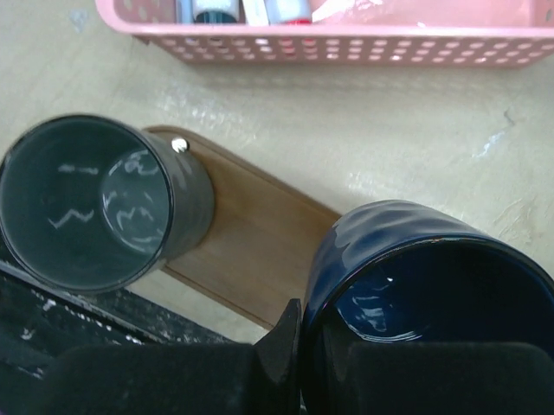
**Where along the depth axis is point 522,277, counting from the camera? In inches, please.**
about 4.6 in

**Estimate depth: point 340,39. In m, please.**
about 0.218 m

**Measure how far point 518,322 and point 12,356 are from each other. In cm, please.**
about 37.5 cm

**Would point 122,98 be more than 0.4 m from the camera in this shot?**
no

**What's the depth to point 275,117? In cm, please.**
about 29.5 cm

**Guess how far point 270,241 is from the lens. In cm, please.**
about 27.5 cm

